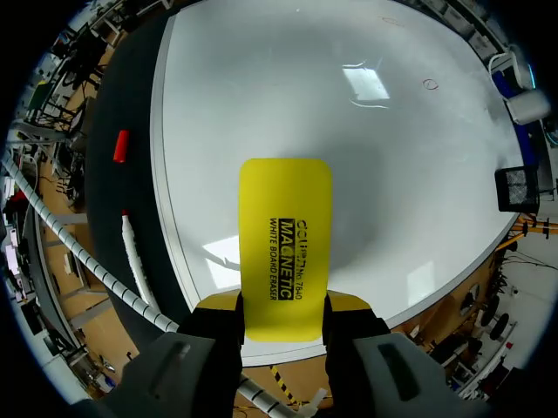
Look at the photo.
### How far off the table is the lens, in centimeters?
15

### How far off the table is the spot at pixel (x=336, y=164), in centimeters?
0

